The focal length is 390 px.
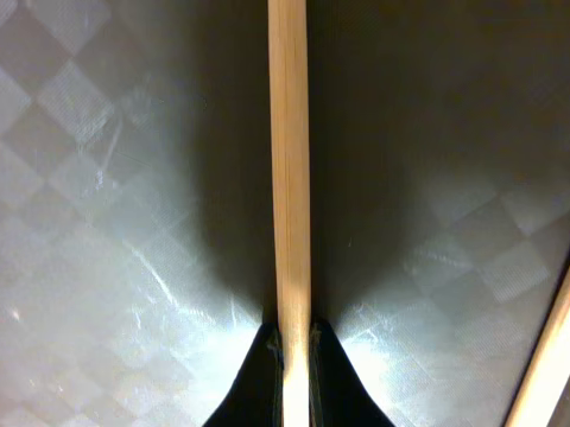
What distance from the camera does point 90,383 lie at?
11.1 cm

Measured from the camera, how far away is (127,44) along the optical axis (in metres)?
0.07

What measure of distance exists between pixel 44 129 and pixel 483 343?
11.3 centimetres

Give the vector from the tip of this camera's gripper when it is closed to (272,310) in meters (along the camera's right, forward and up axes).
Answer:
(-0.006, 0.001, 0.010)

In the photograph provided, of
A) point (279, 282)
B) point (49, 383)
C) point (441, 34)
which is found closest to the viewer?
point (441, 34)

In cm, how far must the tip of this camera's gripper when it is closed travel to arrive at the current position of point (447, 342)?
3.7

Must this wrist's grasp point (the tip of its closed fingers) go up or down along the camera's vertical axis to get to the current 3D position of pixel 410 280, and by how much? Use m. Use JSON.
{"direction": "up", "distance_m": 0.019}

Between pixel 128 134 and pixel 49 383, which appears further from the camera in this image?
pixel 49 383

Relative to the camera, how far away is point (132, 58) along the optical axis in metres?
0.08

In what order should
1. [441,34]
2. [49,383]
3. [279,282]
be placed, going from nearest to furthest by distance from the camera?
[441,34], [279,282], [49,383]

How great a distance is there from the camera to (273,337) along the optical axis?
0.283 feet

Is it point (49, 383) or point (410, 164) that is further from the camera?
point (49, 383)

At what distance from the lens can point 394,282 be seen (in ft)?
0.29

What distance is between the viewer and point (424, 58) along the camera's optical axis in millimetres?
71

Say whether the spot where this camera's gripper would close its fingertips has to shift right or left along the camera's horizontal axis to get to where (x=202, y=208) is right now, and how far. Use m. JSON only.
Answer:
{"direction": "left", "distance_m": 0.022}

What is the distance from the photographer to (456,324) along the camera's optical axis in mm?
93

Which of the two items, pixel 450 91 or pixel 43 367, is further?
pixel 43 367

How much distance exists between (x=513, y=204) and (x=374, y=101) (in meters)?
0.04

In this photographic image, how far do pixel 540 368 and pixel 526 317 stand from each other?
1.5 cm

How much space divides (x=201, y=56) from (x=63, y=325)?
7.9 cm

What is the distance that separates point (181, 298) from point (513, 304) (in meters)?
0.08

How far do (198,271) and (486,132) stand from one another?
70 mm

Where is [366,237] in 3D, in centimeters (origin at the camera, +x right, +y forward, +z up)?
(1.8, 8.6, -0.5)

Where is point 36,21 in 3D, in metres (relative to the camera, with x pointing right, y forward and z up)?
(-0.048, 0.075, 0.037)

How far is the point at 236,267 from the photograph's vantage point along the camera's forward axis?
0.09 meters

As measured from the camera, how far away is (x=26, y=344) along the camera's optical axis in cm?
10.7

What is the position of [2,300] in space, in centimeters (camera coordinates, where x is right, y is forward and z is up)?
(-7.3, 10.2, -2.3)
